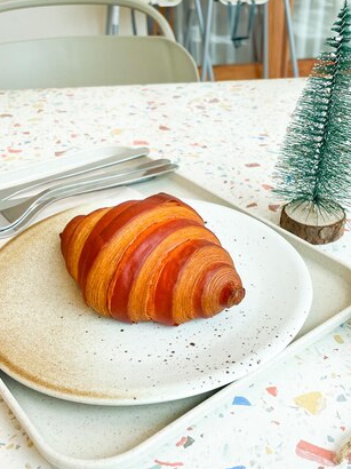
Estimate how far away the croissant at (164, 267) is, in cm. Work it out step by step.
Edges: (63, 259), (232, 260)
Real size ≈ 11.2 cm
Size in the image = √((232 - 63)² + (260 - 259)²) = 169 px
Focal length ≈ 570 px
Depth = focal length · real size / size in the image = 570 · 11.2 / 169 = 37.8 cm
